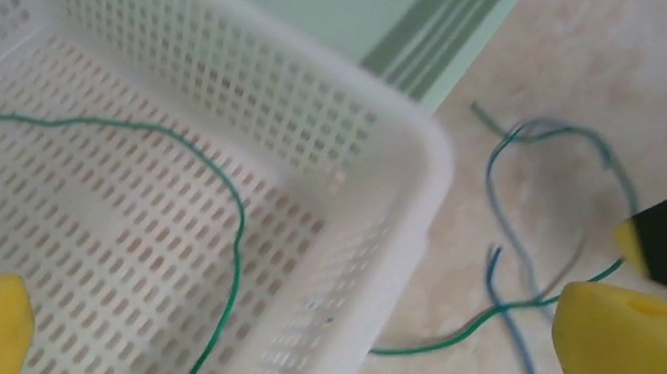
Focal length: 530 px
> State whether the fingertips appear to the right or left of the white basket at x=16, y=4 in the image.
right
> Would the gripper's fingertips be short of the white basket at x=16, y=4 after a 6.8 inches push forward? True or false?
true
